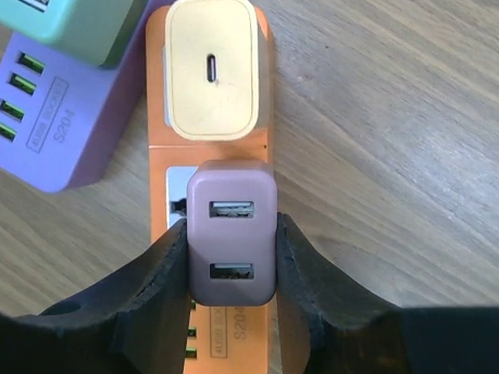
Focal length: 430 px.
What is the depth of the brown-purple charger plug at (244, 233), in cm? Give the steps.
Physical size: about 2.5 cm
Opposite edges: (187, 233), (275, 233)
Size in the image = 275 - 187 = 88 px
Depth = focal length * physical size / size in the image = 430 * 2.5 / 88 = 12.2 cm
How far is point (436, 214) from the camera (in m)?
0.18
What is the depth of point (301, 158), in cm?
18.9
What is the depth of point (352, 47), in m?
0.18
